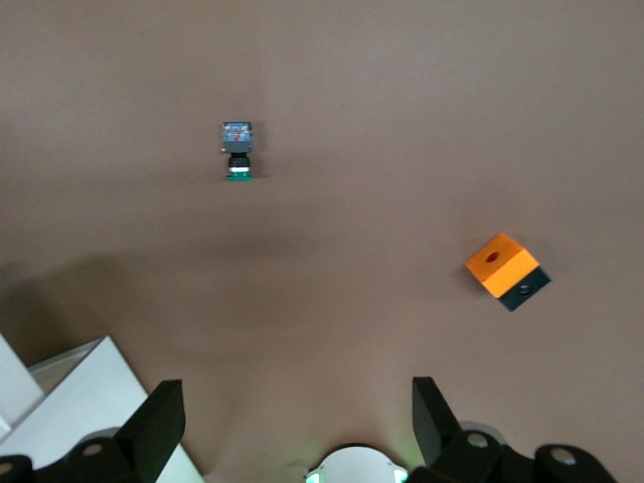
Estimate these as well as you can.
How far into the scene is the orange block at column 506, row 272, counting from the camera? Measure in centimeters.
around 52.7 centimeters
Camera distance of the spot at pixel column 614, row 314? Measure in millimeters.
around 623 millimeters
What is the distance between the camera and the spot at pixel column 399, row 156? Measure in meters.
around 0.550 meters
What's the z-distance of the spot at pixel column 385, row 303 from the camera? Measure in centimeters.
around 62.3 centimeters
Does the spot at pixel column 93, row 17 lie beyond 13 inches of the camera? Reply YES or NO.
YES
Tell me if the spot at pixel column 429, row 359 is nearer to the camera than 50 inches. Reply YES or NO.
YES
